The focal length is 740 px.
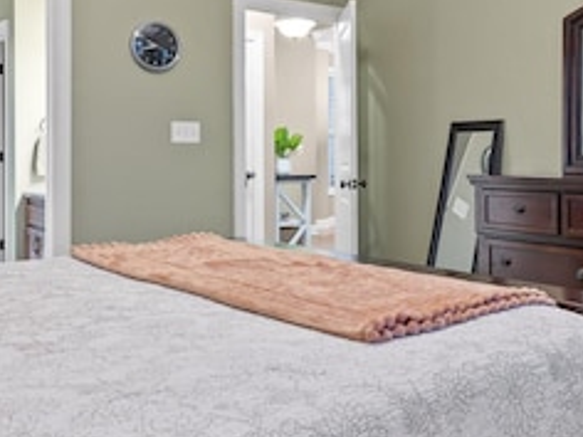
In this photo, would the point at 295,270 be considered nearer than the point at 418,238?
Yes

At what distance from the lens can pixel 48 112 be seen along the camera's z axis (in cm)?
412

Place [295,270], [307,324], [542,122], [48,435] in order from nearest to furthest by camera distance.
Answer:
[48,435] < [307,324] < [295,270] < [542,122]

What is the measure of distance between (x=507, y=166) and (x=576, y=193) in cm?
98

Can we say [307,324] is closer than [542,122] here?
Yes

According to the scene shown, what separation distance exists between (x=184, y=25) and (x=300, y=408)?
369 centimetres

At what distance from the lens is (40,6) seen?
207 inches

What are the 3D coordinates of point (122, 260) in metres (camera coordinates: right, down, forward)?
(-0.48, 0.11, 2.39)

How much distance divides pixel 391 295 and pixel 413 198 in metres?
3.16

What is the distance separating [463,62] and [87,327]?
3191mm

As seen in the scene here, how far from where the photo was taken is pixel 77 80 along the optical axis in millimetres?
4134

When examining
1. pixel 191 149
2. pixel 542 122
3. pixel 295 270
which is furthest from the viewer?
pixel 191 149

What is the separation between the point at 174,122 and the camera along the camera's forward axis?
443 centimetres

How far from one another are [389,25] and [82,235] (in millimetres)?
2230

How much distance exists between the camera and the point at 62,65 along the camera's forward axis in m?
4.08

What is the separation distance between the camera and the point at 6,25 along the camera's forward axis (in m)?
5.54

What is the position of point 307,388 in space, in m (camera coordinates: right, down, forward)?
(0.03, 0.24, 1.10)

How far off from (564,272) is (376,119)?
84.0 inches

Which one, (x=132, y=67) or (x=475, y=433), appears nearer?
(x=475, y=433)

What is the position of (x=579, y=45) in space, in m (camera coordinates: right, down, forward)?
(1.45, -0.87, 3.49)

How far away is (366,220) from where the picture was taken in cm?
509

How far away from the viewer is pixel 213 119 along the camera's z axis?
4.55 metres

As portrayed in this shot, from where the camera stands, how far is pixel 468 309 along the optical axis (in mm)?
1427
